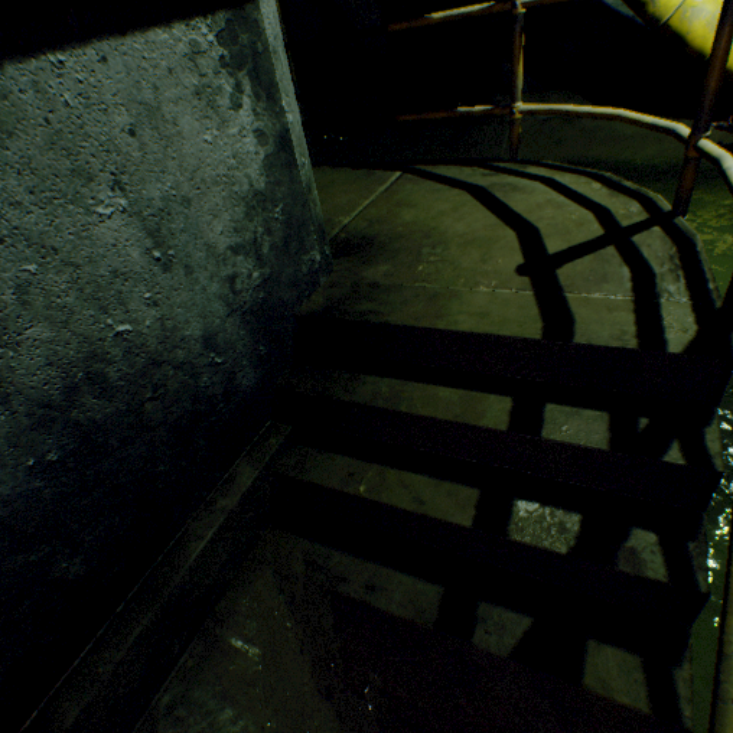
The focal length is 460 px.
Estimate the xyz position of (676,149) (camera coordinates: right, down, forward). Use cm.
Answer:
(292, -204, 448)

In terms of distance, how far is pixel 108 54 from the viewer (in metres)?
1.06

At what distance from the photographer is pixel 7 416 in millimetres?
959

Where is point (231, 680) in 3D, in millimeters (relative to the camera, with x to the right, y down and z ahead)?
(-396, 924, 1309)

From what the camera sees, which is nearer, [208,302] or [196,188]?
[196,188]

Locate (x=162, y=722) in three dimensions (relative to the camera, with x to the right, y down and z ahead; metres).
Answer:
(-0.56, 0.98, 1.22)

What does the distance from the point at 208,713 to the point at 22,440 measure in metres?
0.90

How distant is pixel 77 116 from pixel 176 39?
1.23 ft

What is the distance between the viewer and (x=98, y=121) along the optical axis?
3.48ft

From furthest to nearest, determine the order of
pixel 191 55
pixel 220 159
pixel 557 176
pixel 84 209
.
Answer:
pixel 557 176 > pixel 220 159 > pixel 191 55 > pixel 84 209

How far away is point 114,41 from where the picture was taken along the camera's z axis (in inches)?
42.1

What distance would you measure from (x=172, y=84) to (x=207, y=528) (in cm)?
124

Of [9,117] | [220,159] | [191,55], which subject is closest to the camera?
[9,117]

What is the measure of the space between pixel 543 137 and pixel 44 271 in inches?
216

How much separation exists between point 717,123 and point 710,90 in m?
3.24

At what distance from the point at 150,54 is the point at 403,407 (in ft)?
3.81

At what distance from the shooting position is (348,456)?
1.63m

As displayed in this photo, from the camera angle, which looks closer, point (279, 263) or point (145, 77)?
point (145, 77)

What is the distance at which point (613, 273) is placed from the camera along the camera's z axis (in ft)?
5.39

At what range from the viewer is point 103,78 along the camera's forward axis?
106 cm

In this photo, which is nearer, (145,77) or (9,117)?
(9,117)

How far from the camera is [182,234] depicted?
1.30 meters

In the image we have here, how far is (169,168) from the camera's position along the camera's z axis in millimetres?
1239
